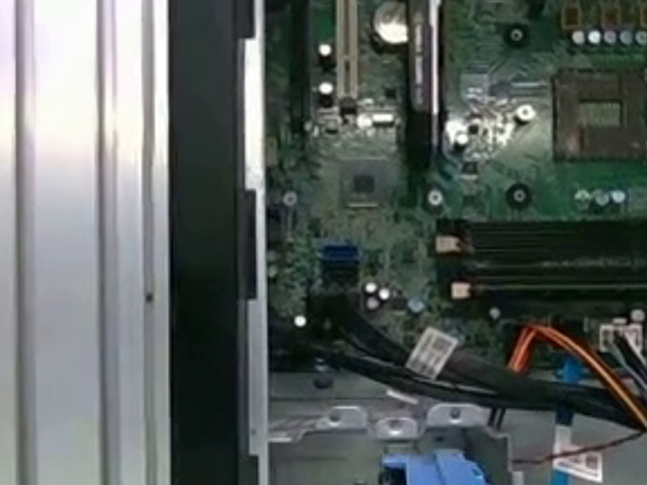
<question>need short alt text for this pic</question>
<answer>Inside of an open desktop computer, seen from above</answer>
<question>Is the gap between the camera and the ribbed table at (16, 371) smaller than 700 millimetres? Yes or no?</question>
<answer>yes</answer>
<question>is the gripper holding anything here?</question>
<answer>nothing visible, no gripper in view</answer>
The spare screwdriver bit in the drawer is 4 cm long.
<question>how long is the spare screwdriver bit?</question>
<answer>4 cm</answer>
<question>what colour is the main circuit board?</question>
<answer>green</answer>
